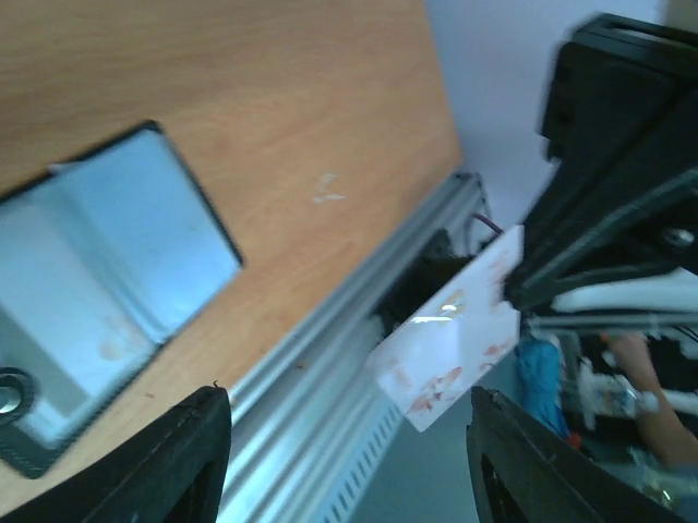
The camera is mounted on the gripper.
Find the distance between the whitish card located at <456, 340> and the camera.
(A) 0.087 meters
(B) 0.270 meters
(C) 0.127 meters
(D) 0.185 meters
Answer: C
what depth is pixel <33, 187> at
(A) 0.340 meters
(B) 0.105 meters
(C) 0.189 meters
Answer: C
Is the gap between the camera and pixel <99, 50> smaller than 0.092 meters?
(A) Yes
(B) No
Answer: B
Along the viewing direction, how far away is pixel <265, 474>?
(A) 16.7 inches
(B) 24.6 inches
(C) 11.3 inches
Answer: C
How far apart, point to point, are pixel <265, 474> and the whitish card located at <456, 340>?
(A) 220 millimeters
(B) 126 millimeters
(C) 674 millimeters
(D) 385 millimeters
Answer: A
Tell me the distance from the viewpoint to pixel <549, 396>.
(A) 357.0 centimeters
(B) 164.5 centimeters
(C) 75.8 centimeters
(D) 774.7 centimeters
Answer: C
